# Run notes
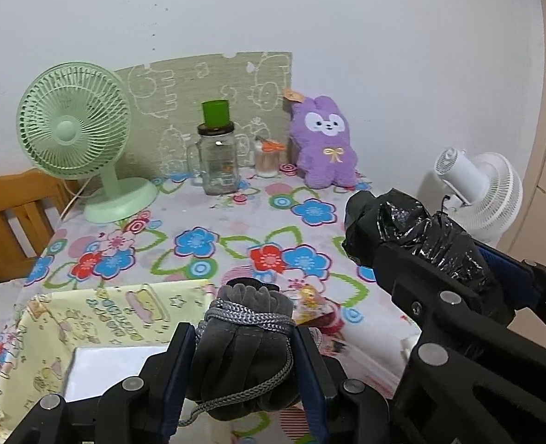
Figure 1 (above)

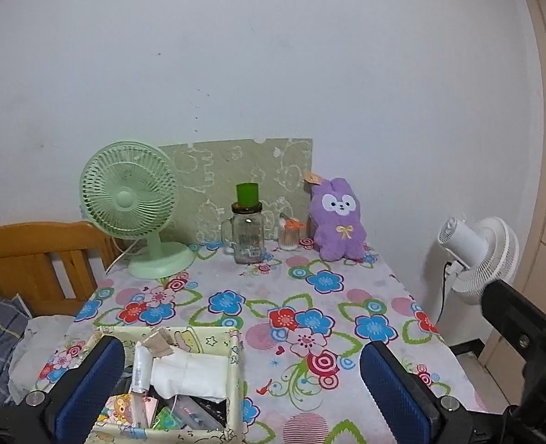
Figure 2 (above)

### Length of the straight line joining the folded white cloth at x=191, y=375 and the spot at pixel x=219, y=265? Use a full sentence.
Between the folded white cloth at x=191, y=375 and the spot at pixel x=219, y=265, the distance is 0.412 meters.

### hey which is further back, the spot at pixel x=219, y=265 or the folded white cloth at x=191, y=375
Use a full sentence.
Of the spot at pixel x=219, y=265 and the folded white cloth at x=191, y=375, the one farther from the camera is the spot at pixel x=219, y=265.

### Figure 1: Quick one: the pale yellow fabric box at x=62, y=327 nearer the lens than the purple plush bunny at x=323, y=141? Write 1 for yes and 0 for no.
1

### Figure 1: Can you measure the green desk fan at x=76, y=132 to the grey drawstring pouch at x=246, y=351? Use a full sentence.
The real-world distance between the green desk fan at x=76, y=132 and the grey drawstring pouch at x=246, y=351 is approximately 0.438 meters.

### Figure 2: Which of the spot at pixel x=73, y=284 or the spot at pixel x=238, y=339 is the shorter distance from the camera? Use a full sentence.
Between the spot at pixel x=73, y=284 and the spot at pixel x=238, y=339, the lens is nearest to the spot at pixel x=238, y=339.

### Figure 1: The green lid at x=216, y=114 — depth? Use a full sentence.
The camera depth at the green lid at x=216, y=114 is 0.498 meters.

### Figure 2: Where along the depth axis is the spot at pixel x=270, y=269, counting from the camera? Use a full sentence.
In camera coordinates, the spot at pixel x=270, y=269 has a depth of 0.657 meters.

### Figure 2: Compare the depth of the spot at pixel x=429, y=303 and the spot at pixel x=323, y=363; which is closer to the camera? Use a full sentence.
Between the spot at pixel x=429, y=303 and the spot at pixel x=323, y=363, the lens is nearest to the spot at pixel x=323, y=363.

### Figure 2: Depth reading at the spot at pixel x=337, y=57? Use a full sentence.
Looking through the camera, the spot at pixel x=337, y=57 is about 0.667 meters away.

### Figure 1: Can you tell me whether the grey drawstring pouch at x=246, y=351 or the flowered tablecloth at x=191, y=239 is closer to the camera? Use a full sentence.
Of the two, the grey drawstring pouch at x=246, y=351 and the flowered tablecloth at x=191, y=239, the one nearest the camera is the grey drawstring pouch.

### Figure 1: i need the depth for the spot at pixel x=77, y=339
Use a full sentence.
Looking through the camera, the spot at pixel x=77, y=339 is about 0.244 meters away.

